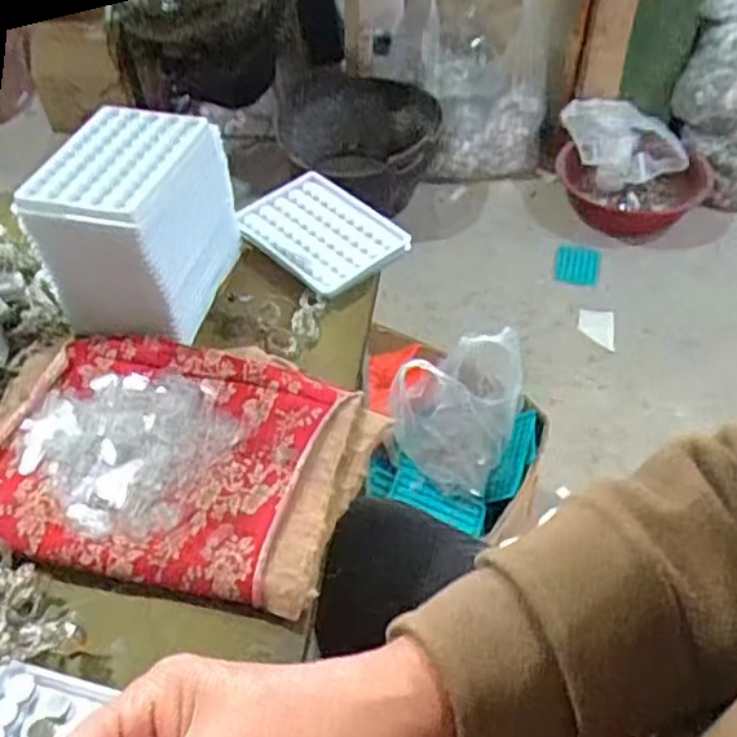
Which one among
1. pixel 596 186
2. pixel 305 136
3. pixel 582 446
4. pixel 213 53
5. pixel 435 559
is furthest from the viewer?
pixel 305 136

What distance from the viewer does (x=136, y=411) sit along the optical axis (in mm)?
470

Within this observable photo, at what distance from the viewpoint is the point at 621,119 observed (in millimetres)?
1654

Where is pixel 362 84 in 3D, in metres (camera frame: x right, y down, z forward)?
(-0.014, -0.672, 1.754)

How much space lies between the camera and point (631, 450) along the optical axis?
4.357ft

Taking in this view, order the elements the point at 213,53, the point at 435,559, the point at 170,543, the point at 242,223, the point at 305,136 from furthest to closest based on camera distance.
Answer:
the point at 305,136
the point at 213,53
the point at 242,223
the point at 435,559
the point at 170,543

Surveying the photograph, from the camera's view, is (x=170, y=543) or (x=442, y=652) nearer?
(x=442, y=652)

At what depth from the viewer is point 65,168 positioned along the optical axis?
1.621ft

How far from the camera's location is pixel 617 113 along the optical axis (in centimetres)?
165.1

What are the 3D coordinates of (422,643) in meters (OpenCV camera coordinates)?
(0.019, 0.096, 0.260)

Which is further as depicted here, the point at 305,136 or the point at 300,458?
the point at 305,136

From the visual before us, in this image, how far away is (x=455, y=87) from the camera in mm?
1719

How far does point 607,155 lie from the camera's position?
5.587 feet

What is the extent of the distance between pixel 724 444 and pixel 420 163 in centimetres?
157.0

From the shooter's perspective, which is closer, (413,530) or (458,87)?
(413,530)

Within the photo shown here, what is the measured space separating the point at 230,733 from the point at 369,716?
0.143ft

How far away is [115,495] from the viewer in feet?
1.428

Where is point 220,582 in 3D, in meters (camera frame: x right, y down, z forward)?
(-0.079, 0.115, 0.400)

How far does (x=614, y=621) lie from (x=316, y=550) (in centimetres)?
18.6

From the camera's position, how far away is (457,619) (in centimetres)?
26.7

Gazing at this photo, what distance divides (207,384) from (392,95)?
142.5cm

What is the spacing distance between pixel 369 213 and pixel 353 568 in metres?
0.286

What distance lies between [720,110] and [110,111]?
1510 mm
